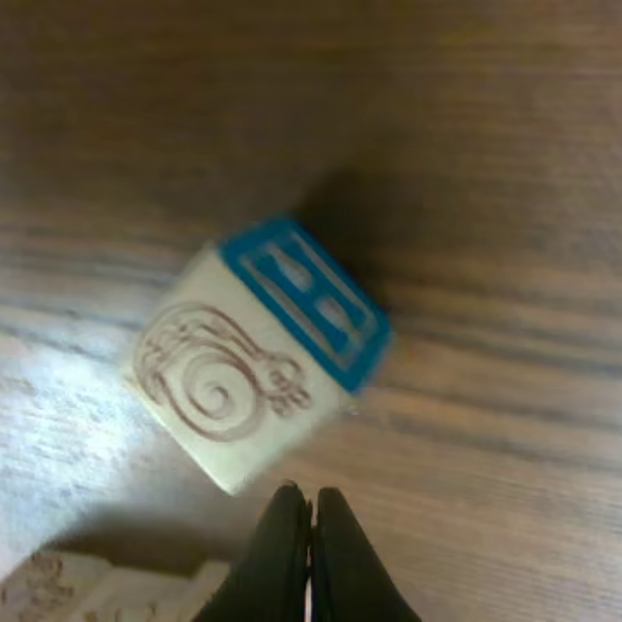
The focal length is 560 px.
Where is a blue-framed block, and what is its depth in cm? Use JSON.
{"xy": [273, 256], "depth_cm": 8.8}
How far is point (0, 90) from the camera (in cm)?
11.9
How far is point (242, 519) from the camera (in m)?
0.134
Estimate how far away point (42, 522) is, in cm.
16.2
